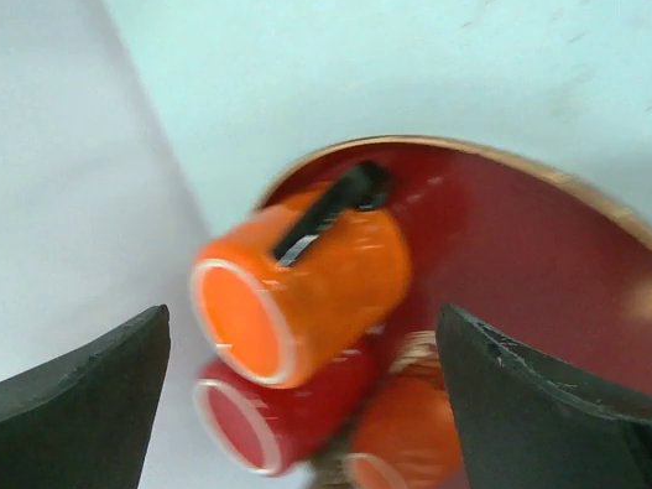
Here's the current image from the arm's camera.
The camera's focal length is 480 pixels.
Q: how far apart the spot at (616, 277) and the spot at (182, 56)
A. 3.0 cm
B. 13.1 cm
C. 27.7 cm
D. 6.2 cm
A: C
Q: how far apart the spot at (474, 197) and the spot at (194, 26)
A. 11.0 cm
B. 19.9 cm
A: B
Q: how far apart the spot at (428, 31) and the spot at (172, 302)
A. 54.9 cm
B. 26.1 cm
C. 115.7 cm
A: B
